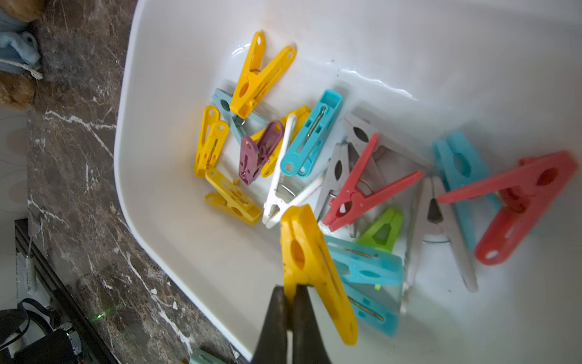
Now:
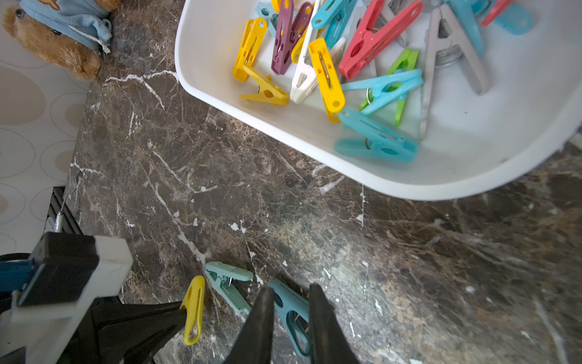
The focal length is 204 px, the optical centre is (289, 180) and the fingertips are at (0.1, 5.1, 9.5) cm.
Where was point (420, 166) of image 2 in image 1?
[400, 335]
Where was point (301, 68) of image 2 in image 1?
[272, 199]
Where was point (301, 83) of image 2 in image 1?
[273, 214]
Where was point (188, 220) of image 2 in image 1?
[167, 301]
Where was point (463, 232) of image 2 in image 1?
out of view
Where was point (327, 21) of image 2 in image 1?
[300, 166]
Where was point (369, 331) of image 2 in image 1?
out of view
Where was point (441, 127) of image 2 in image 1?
[423, 295]
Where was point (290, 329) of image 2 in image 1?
out of view
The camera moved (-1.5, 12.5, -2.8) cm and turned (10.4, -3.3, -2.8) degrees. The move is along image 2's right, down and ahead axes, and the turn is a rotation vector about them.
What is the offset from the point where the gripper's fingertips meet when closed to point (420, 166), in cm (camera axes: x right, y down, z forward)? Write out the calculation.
In image 1: (400, 335)
Lens distortion: small
Without the rotation = (400, 335) rotated by (-10.4, 3.3, 2.8) degrees = (428, 419)
Disparity in y = 419 - 166 = 253 px
Pixels from centre = 419 - 180 = 239 px
Depth = (focal length * move down - pixels from centre * move ahead) / disparity = (204 * 12.5 - 239 * (-2.8)) / 253 = (2550 - (-669.2)) / 253 = 3219.2 / 253 = 12.7 cm
Right of the camera = (x - centre x) * depth / focal length = (420 - 289) * 12.7 / 204 = 8.2 cm
Down from the camera = (y - centre y) * depth / focal length = (166 - 180) * 12.7 / 204 = -0.9 cm
From the fingertips = (right, down, depth) - fingertips = (8.2, -0.9, 12.7) - (0.1, 5.1, 9.5) = (8.1, -6.0, 3.2) cm
Between the fingers? no
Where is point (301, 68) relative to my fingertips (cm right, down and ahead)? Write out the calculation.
In image 1: (272, 199)
Lens distortion: small
Without the rotation = (272, 199) rotated by (-10.4, 3.3, 2.8) degrees = (282, 237)
Disparity in y = 237 - 68 = 169 px
Pixels from centre = 237 - 180 = 57 px
Depth = (focal length * move down - pixels from centre * move ahead) / disparity = (204 * 12.5 - 57 * (-2.8)) / 169 = (2550 - (-159.6)) / 169 = 2709.6 / 169 = 16.0 cm
Right of the camera ≈ 0.9 cm
Down from the camera ≈ -8.2 cm
From the fingertips = (right, down, depth) - fingertips = (0.9, -8.2, 16.0) - (0.1, 5.1, 9.5) = (0.8, -13.3, 6.5) cm
Between the fingers? no
